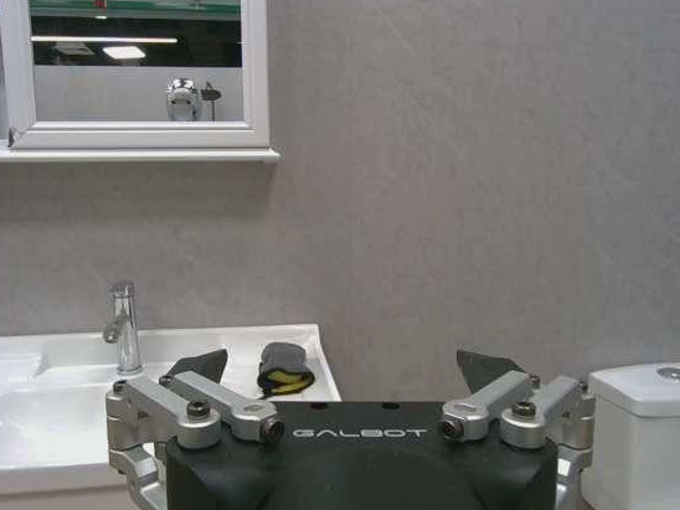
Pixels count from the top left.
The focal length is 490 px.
How far does the spot at (611, 73) lie from the point of view of this shot? (in cm) Digits only.
112.7
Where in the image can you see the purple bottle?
not visible
At which pixel can you see the towel, and how far away, in cm?
(281, 367), 90.1 cm
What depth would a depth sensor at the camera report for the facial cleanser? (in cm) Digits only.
not in view
What's the depth of the spot at (161, 263) in this frame? (in cm) Digits only.
103.5
